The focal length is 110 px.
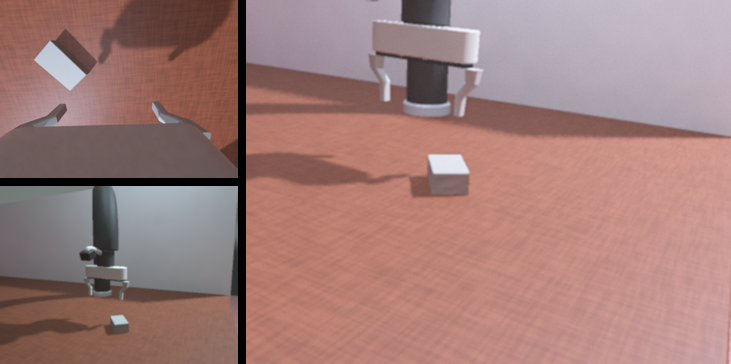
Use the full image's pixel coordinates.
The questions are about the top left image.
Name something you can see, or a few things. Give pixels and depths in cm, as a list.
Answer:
- block (61, 64): 16.3 cm

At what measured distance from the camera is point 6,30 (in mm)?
168

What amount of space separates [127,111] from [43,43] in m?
0.186

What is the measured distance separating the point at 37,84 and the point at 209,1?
30.8 cm

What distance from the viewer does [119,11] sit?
0.165 meters

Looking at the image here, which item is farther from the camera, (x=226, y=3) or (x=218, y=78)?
(x=218, y=78)

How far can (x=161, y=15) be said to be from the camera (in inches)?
6.67

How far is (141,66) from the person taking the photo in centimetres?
19.5

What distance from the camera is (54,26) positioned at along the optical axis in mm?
169

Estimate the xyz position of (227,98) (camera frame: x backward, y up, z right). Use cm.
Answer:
(-22.3, -2.0, 21.7)

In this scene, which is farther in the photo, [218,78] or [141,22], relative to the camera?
[218,78]

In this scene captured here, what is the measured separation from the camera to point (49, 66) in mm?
164

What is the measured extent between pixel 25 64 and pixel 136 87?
193 millimetres

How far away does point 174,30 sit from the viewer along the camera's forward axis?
17.7 cm

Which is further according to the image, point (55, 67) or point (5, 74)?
point (5, 74)

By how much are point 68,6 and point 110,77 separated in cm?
12.1

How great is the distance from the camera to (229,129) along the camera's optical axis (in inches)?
9.83

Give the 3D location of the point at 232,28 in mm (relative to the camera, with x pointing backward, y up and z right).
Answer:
(-180, 97, 184)
